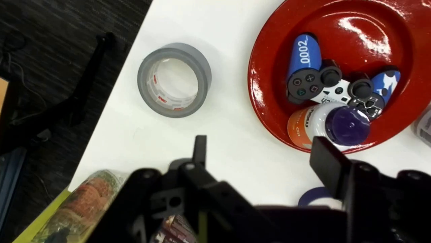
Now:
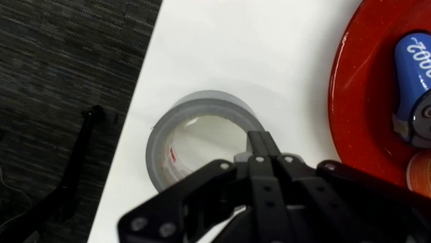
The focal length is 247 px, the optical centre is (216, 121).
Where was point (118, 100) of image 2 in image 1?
[129, 32]
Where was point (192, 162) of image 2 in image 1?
[167, 87]
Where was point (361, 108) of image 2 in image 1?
[269, 73]
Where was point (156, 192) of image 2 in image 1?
[142, 101]
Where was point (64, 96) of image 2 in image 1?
[82, 18]
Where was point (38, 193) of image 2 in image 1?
[52, 99]
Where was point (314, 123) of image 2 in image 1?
[244, 77]
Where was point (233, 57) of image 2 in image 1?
[201, 25]
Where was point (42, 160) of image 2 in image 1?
[58, 72]
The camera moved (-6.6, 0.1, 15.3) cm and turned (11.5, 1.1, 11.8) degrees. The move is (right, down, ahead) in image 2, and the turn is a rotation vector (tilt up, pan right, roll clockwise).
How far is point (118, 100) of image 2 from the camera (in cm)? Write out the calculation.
Same point in image 1: (129, 32)
Lens distortion: small
With the camera's turn undone = (129, 32) rotated by (-11.5, -1.1, -11.8) degrees = (117, 103)
Shift in y = 103 − 100 = 3 px, too small to triangulate
Depth by eye ≈ 100.5 cm
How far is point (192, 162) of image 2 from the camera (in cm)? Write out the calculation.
Same point in image 1: (167, 87)
Lens distortion: small
With the camera's turn undone = (167, 87) rotated by (-11.5, -1.1, -11.8) degrees = (161, 148)
Shift in x = 161 − 192 = -31 px
Pixels from centre = 161 − 216 = -55 px
Depth = (focal length × move right − pixels from centre × move ahead) / shift = (247 × (-6.6) − (-55) × 15.3) / (-31) = (-1630.2 − (-841.5)) / (-31) = -788.7 / (-31) = 25.4 cm
